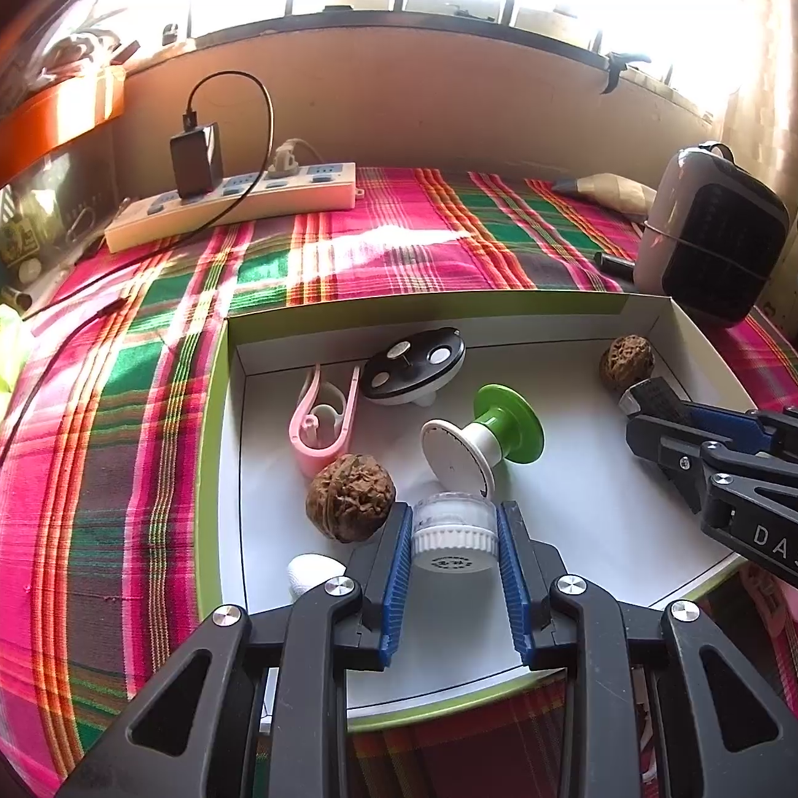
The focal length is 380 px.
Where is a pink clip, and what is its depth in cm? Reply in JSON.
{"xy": [324, 418], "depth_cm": 13.3}
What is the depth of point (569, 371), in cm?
18.8
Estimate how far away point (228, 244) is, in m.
0.233
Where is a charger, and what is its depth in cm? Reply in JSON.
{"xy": [197, 161], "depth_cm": 21.4}
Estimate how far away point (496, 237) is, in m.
0.281
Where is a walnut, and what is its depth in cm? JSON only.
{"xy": [350, 498], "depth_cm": 10.7}
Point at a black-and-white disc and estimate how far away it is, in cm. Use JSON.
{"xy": [413, 366], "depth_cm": 14.4}
